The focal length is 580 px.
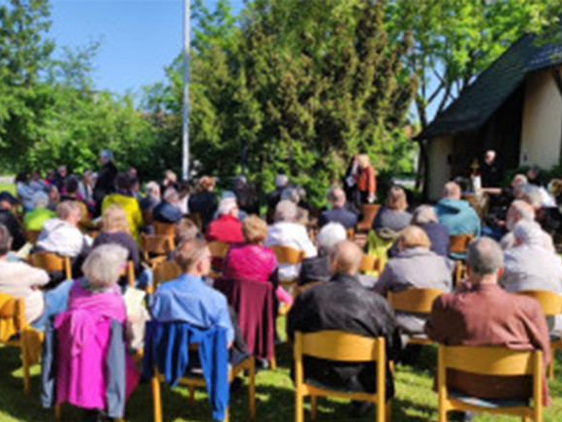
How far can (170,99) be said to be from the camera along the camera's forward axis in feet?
101

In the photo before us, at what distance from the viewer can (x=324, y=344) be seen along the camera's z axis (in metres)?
3.53

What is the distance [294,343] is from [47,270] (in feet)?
11.1

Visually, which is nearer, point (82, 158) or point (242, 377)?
point (242, 377)

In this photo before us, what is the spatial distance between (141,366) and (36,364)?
173 centimetres

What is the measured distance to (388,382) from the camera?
3.84m

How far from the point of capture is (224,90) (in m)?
16.7

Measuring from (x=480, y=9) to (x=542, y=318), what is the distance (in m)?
22.8

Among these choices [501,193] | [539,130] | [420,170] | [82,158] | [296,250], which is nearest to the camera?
[296,250]

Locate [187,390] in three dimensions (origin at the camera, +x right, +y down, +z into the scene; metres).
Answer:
(-0.76, 1.46, 4.79)

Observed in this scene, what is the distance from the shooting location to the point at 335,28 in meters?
16.9

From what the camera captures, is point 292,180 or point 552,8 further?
point 292,180

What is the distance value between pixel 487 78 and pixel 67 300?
18742mm

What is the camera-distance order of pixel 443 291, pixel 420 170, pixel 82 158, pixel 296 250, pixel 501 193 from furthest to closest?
pixel 420 170 > pixel 82 158 > pixel 501 193 > pixel 296 250 > pixel 443 291

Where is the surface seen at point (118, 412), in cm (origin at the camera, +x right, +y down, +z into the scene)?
(-107, 132, 386)

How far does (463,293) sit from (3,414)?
11.0 feet

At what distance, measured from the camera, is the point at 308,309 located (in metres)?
3.78

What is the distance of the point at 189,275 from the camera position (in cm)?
390

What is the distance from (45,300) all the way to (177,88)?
2074cm

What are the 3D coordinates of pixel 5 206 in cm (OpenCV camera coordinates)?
(-360, -6, 771)

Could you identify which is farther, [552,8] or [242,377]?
[552,8]

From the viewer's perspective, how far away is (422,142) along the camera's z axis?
76.5 feet

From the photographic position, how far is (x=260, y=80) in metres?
15.4
